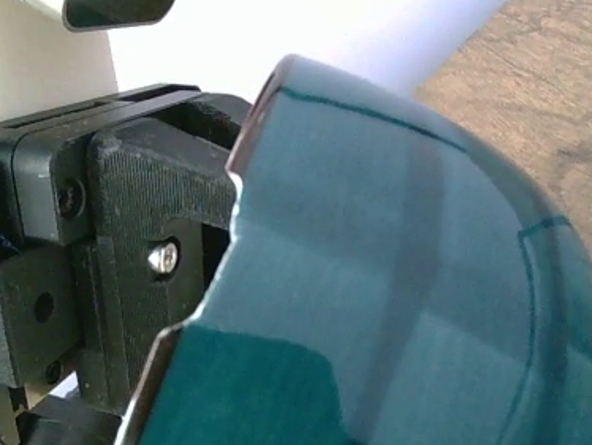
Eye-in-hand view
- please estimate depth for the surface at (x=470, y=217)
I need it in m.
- 0.069 m
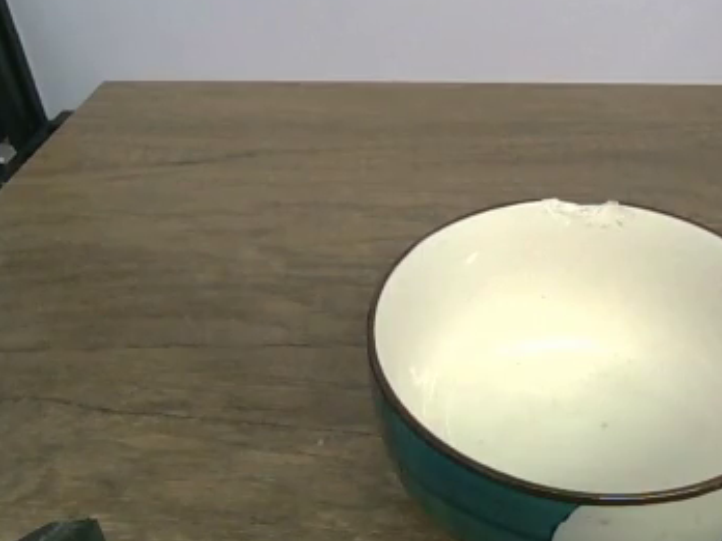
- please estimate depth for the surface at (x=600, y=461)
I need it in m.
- 0.231 m
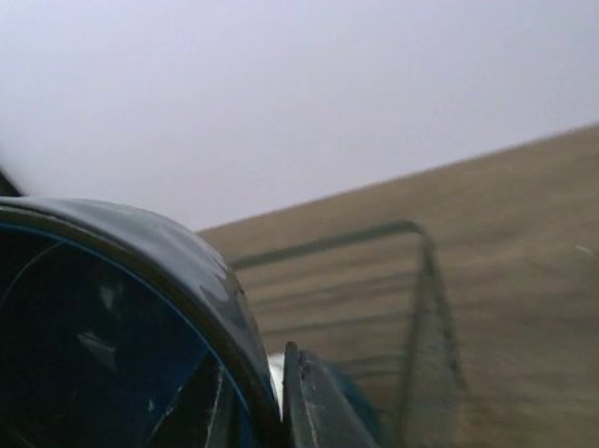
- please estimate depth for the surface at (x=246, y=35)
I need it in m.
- 0.537 m
